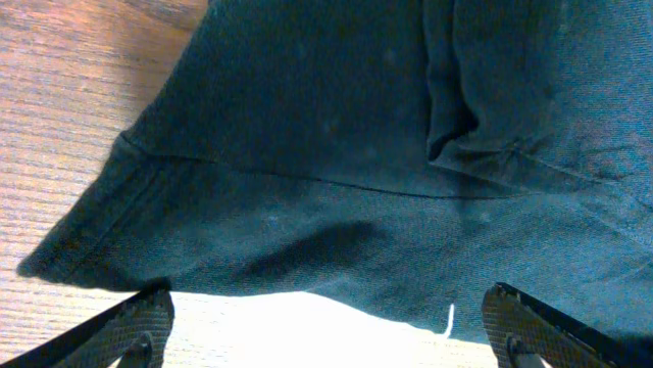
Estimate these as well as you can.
**Question:** What's the fingertip-to-target distance if the target is the dark fabric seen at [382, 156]? Report lengths in inches. Roughly is fine.
**Answer:** approximately 2 in

